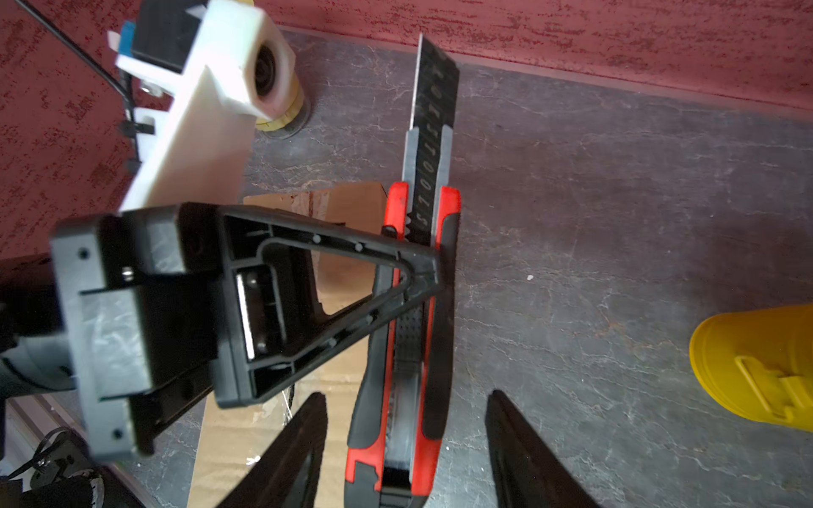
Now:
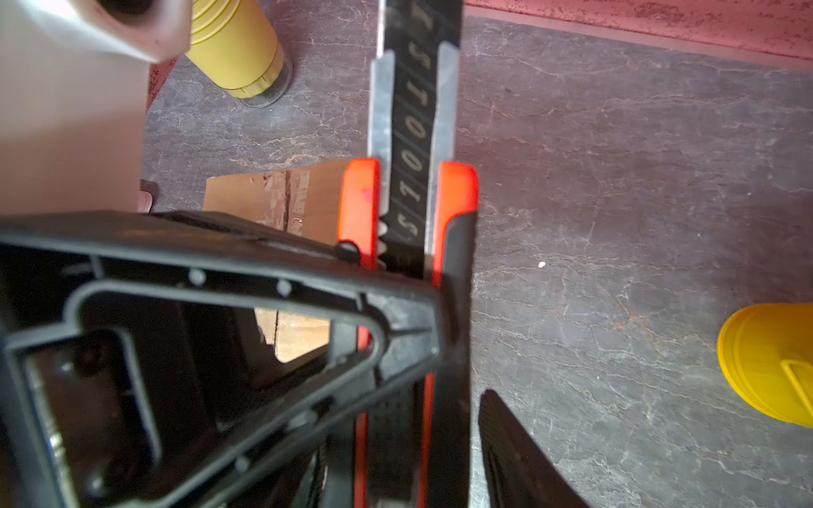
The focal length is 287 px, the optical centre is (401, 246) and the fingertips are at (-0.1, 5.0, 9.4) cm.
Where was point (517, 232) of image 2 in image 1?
[508, 249]
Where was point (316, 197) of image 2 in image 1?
[333, 212]
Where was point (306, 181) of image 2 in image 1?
[326, 200]
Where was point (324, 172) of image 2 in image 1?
[339, 194]
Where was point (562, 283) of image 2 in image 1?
[549, 294]
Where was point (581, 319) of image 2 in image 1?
[566, 327]
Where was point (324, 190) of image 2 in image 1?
[339, 207]
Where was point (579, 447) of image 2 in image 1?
[566, 446]
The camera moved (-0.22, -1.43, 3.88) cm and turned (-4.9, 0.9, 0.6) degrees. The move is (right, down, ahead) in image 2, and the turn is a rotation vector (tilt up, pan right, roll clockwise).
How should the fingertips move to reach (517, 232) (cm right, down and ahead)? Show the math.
Same point in image 1: (508, 249)
Lens distortion: small
Without the rotation = (508, 249) rotated by (4.9, -0.9, -0.6) degrees = (503, 223)
Shift in x = 503 − 517 = -14 px
Pixels from centre = 503 − 401 = 102 px
Depth = (focal length × move right − pixels from centre × move ahead) / shift = (287 × (-0.22) − 102 × 3.88) / (-14) = (-63.14 − 395.76) / (-14) = -458.9 / (-14) = 32.8 cm
Right of the camera = (x − centre x) × depth / focal length = (517 − 401) × 32.8 / 287 = 13.3 cm
Down from the camera = (y − centre y) × depth / focal length = (232 − 246) × 32.8 / 287 = -1.6 cm
From the fingertips = (right, down, depth) − fingertips = (13.3, -1.6, 32.8) − (-0.1, 5.0, 9.4) = (13.4, -6.6, 23.4) cm
Would closing now pinch that exact spot? no
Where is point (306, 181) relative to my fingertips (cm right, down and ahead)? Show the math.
Same point in image 1: (326, 200)
Lens distortion: small
Without the rotation = (326, 200) rotated by (4.9, -0.9, -0.6) degrees = (319, 175)
Shift in x = 319 − 306 = 13 px
Pixels from centre = 319 − 401 = -82 px
Depth = (focal length × move right − pixels from centre × move ahead) / shift = (287 × (-0.22) − (-82) × 3.88) / 13 = (-63.14 − (-318.16)) / 13 = 255.02 / 13 = 19.6 cm
Right of the camera ≈ -6.5 cm
Down from the camera ≈ -4.2 cm
From the fingertips = (right, down, depth) − fingertips = (-6.5, -4.2, 19.6) − (-0.1, 5.0, 9.4) = (-6.4, -9.2, 10.2) cm
Would closing now pinch that exact spot? no
